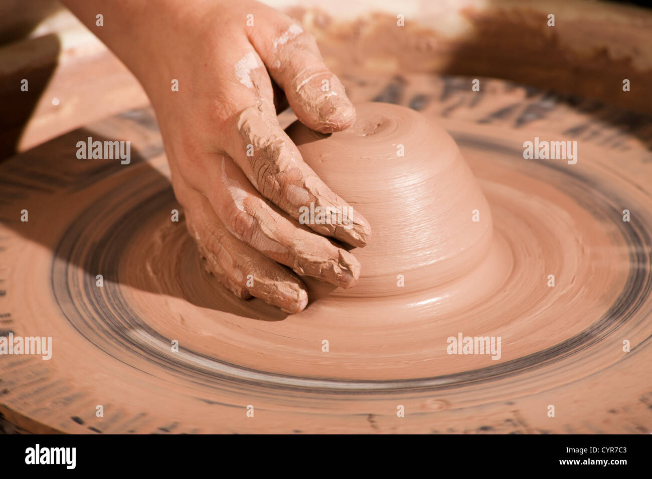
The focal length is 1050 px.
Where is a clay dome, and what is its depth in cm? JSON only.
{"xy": [402, 198], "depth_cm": 47.0}
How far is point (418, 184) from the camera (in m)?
0.474
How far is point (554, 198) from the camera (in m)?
0.569
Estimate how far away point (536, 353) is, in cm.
45.3
